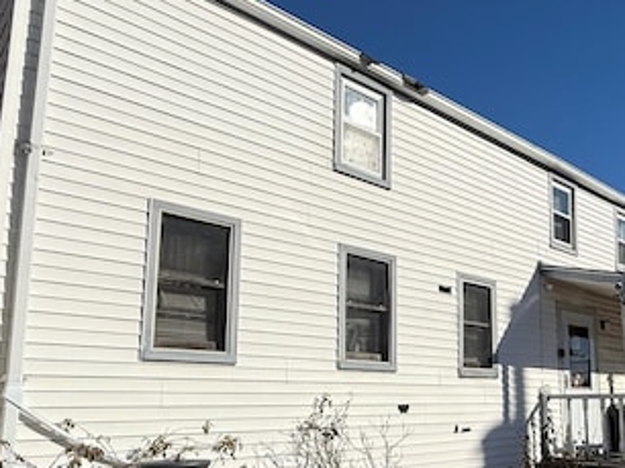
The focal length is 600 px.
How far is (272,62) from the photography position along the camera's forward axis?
7.33m

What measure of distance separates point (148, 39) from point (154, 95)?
564 mm

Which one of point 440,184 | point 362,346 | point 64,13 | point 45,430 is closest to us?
point 45,430

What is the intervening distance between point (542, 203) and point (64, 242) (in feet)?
24.8

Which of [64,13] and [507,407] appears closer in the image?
[64,13]

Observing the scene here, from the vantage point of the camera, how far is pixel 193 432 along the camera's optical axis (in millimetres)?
5665

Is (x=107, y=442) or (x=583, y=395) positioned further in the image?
(x=583, y=395)

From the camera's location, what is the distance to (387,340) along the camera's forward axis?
736cm

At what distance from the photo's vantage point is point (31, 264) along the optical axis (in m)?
5.30

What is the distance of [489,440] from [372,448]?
7.21 feet

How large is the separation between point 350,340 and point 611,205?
7.62 metres

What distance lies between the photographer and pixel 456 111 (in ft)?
29.4

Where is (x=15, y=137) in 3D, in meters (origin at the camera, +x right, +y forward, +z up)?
(-2.31, 5.56, 0.72)

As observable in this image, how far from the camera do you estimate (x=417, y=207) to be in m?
8.12

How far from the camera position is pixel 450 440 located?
7.56m

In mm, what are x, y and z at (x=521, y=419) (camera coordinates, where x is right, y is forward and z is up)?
(3197, 8485, -2841)

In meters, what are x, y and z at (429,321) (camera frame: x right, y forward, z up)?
(1.59, 7.82, -1.18)

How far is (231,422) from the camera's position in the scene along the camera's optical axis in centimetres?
590

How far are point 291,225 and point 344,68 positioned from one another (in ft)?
7.66

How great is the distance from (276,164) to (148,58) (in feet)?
5.07

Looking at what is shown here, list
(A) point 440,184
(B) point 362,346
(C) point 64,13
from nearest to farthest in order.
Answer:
1. (C) point 64,13
2. (B) point 362,346
3. (A) point 440,184

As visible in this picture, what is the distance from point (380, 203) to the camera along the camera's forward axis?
7.74 m

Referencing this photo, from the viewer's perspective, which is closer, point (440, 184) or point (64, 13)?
point (64, 13)
